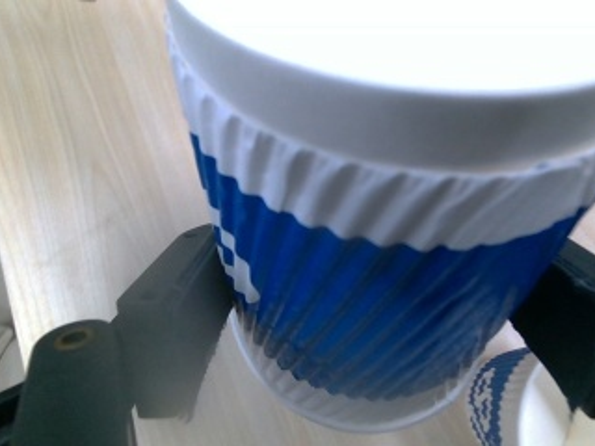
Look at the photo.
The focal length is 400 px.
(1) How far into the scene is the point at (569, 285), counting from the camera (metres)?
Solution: 0.072 metres.
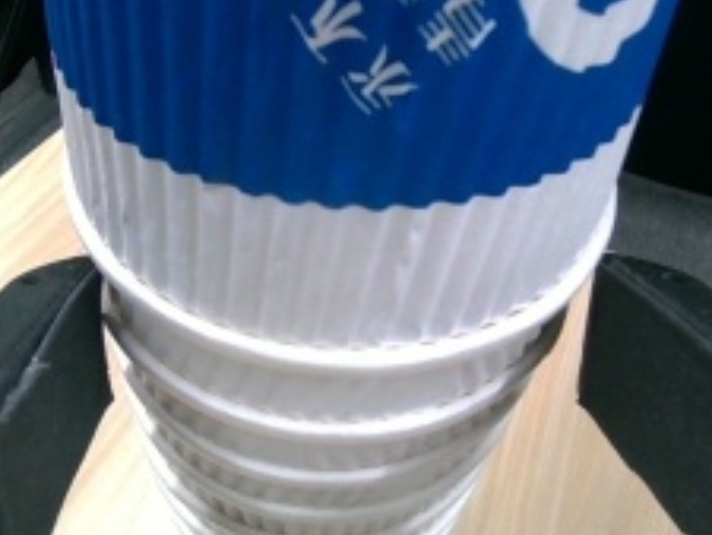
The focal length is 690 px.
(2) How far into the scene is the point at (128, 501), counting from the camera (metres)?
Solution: 0.326 metres.
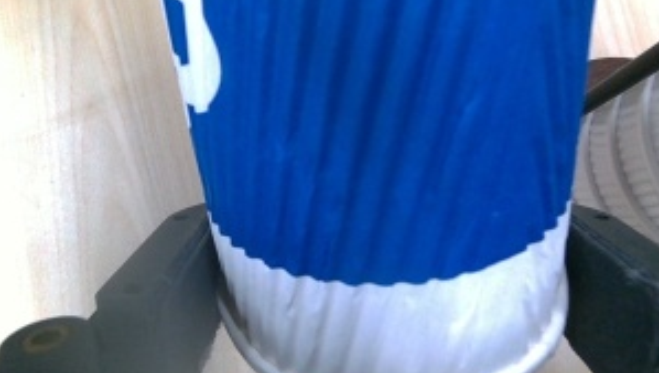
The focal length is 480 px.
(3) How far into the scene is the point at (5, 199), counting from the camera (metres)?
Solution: 0.197 metres.
